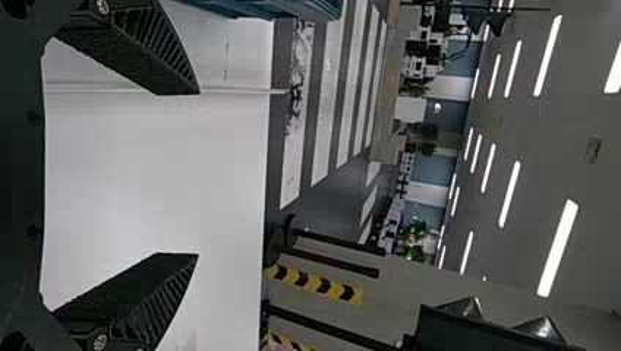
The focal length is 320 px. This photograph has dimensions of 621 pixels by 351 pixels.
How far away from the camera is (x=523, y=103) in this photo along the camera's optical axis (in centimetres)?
599.0

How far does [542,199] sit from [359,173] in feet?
9.125

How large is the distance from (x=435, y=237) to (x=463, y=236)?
4633mm

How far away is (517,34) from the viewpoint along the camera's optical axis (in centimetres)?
743.7

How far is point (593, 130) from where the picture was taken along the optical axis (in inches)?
130.74

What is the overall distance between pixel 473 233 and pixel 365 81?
5.394 meters

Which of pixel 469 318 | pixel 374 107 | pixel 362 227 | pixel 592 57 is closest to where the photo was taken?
pixel 469 318

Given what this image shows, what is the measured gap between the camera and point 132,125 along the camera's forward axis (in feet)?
1.077

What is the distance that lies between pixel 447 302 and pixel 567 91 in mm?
3572

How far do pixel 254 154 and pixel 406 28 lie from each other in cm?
644.7

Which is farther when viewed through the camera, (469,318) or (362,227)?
(362,227)

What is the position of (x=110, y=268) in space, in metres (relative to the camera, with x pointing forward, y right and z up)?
(0.334, -0.212, -0.100)

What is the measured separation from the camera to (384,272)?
2789mm

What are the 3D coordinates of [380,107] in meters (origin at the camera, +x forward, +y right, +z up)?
(6.488, 1.416, 1.362)

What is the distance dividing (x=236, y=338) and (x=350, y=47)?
3.694m

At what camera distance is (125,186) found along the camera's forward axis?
333 mm

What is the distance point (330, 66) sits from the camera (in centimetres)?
319.1

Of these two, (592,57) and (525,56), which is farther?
(525,56)

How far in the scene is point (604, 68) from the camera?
3.375 metres

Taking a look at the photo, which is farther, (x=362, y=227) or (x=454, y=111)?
(x=454, y=111)

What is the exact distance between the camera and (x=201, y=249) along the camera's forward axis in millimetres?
477

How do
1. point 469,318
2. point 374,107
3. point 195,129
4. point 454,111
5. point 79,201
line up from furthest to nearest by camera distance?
point 454,111, point 374,107, point 469,318, point 195,129, point 79,201

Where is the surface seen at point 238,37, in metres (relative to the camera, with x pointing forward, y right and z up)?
(0.472, -0.108, 0.204)
